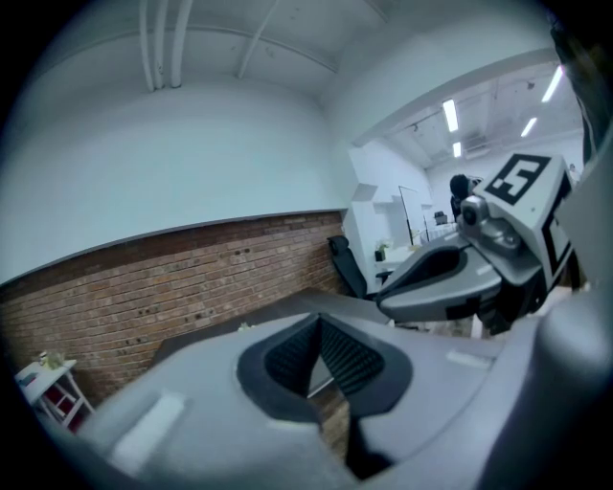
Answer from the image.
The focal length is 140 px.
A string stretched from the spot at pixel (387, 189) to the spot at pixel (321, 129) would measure 4 ft.
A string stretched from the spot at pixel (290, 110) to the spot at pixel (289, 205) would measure 4 ft.
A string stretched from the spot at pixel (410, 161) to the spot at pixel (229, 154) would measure 15 ft.
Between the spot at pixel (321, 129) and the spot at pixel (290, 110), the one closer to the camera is the spot at pixel (290, 110).
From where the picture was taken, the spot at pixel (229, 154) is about 3 ft away.
